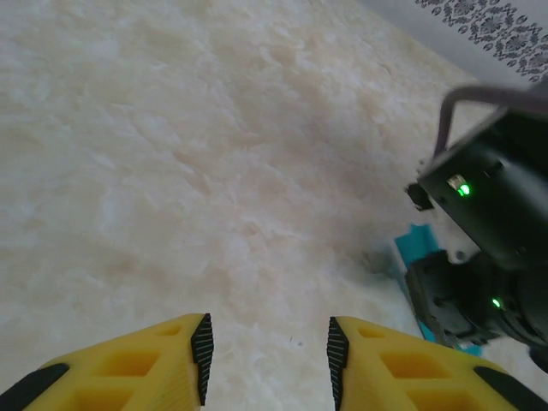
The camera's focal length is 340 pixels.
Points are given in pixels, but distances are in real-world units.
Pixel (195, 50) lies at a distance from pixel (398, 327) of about 366 mm.
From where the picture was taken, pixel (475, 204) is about 151 mm away.
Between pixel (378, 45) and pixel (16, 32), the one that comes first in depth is pixel (16, 32).
